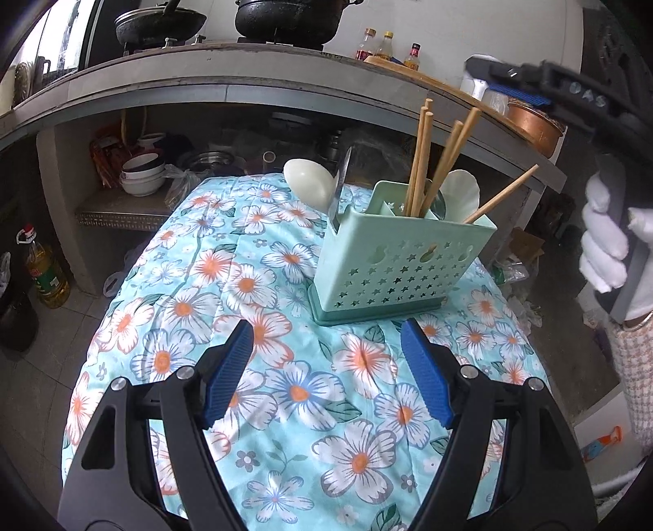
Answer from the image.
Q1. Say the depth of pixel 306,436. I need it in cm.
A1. Measured from the camera, pixel 306,436 is 15.9 cm away.

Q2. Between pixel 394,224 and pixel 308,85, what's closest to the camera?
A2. Between pixel 394,224 and pixel 308,85, the one that comes first in depth is pixel 394,224.

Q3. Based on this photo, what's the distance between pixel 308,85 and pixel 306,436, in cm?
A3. Taking depth into account, pixel 308,85 and pixel 306,436 are 48.2 cm apart.

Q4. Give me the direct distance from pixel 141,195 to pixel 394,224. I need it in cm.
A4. Taking depth into account, pixel 141,195 and pixel 394,224 are 75.5 cm apart.

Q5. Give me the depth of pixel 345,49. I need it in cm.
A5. The distance from the camera to pixel 345,49 comes out to 69.9 cm.

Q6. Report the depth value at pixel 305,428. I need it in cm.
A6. The picture puts pixel 305,428 at a depth of 16.4 cm.

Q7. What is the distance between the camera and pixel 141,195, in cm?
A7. Along the camera's viewing axis, pixel 141,195 is 58.9 cm out.

